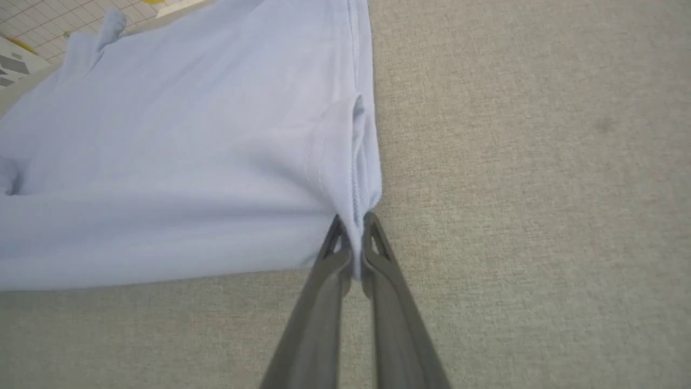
How much farther away does pixel x=158, y=270 sit than pixel x=641, y=317 in centimetres?
=> Around 6 cm, I think.
At what distance from the camera does pixel x=625, y=324 appear in centimetres?
=> It's 12 cm away.
How far from the camera would you say pixel x=53, y=323 is in centimetres?
=> I'd say 20 cm.
